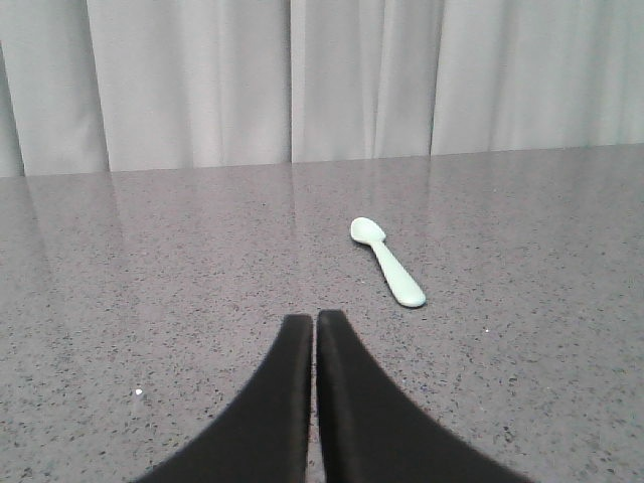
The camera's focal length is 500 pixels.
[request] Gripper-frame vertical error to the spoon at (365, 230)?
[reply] down: 111 mm
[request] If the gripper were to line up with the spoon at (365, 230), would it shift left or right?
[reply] right
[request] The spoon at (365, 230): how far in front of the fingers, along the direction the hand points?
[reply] 341 mm
